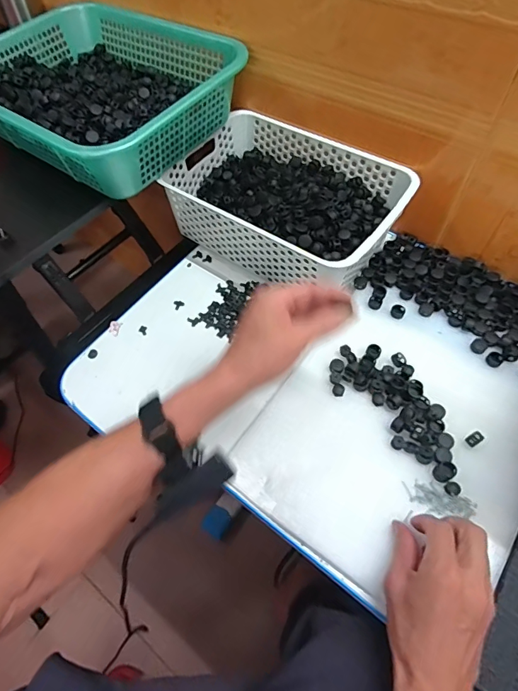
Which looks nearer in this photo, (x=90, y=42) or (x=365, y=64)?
(x=365, y=64)

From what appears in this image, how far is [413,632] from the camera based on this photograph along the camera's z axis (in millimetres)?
383

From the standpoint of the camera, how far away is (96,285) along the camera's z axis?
744 millimetres

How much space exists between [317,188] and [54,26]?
1.728ft

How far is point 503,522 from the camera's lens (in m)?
0.475

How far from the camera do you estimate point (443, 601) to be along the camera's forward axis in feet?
1.235

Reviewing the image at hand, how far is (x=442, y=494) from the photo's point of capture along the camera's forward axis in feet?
1.583

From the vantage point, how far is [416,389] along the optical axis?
20.81 inches

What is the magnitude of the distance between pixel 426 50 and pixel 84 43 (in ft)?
1.882

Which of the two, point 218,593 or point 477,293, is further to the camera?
point 218,593

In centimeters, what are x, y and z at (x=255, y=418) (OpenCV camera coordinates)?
(-0.6, 8.3, 53.1)

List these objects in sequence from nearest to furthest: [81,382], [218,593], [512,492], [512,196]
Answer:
1. [512,492]
2. [81,382]
3. [512,196]
4. [218,593]

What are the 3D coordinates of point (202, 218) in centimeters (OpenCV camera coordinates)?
(-7.9, -17.7, 60.3)

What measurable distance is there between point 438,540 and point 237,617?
1150 millimetres

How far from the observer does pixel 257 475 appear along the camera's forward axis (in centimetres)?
49.8

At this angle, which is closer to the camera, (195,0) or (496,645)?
(496,645)

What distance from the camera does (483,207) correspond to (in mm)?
585

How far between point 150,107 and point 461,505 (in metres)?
0.606

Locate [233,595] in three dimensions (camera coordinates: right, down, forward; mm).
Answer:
(-81, 726, 1381)

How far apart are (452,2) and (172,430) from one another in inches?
19.41

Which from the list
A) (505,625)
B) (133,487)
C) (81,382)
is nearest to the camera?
(133,487)

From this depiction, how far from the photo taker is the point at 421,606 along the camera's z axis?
384 mm

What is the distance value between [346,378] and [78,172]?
44.3 cm
